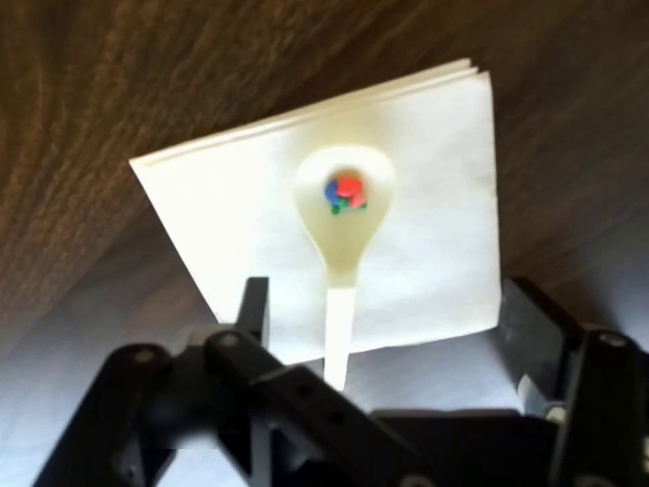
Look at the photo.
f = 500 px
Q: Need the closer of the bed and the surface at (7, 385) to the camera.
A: I don't see the bed anywhere in the frame.
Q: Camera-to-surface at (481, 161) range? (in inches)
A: 7.2 inches
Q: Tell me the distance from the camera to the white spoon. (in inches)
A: 7.6 inches
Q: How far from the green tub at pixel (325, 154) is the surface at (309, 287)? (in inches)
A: I can't see the green tub here.
